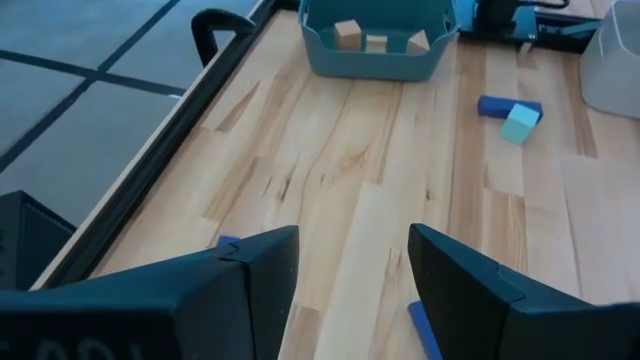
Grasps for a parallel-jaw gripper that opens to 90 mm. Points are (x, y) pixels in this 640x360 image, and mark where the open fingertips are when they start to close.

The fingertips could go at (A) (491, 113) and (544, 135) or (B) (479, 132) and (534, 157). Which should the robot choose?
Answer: A

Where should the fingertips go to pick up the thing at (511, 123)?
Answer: [[495, 119], [536, 137]]

